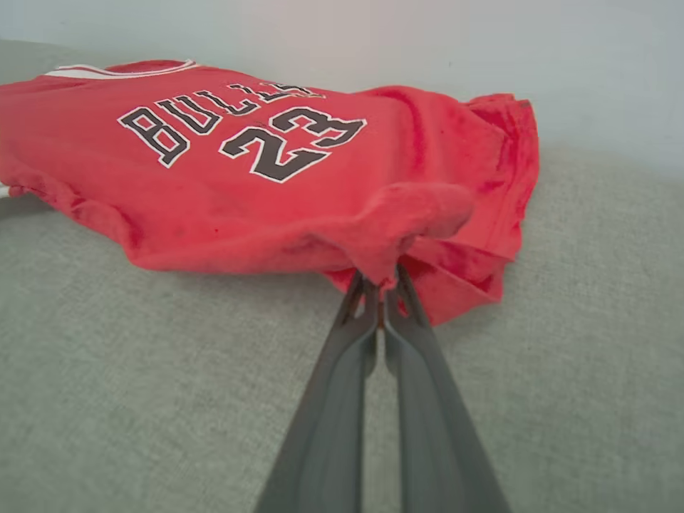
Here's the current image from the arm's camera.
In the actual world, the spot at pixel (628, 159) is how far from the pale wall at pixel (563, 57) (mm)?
145 millimetres
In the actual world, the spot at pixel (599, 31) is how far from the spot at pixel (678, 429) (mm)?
336 millimetres
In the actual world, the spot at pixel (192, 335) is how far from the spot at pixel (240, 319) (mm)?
23 millimetres
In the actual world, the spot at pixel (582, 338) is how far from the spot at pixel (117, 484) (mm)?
212 millimetres
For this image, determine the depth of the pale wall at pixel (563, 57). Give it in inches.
12.5 inches
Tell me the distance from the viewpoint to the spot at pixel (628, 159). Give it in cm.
36.0 centimetres
